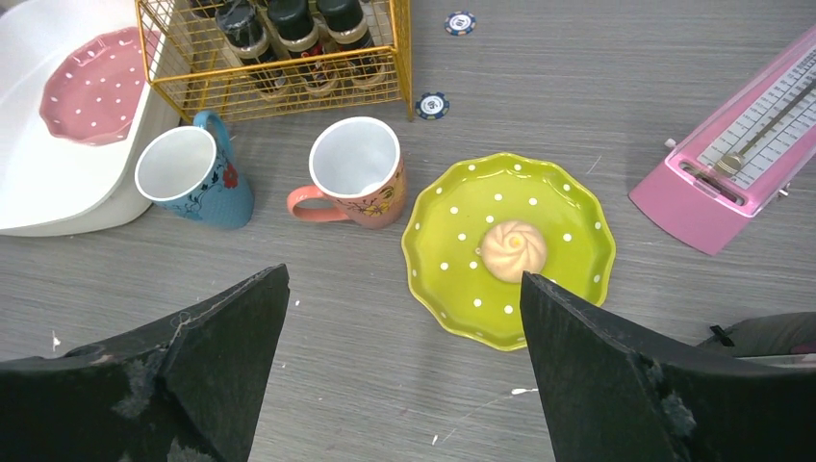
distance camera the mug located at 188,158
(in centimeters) about 41.9 centimeters
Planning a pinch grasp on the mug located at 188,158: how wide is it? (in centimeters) about 8.3 centimeters
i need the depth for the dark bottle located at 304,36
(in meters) about 0.406 meters
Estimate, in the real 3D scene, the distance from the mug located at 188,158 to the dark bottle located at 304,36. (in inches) about 6.7 inches
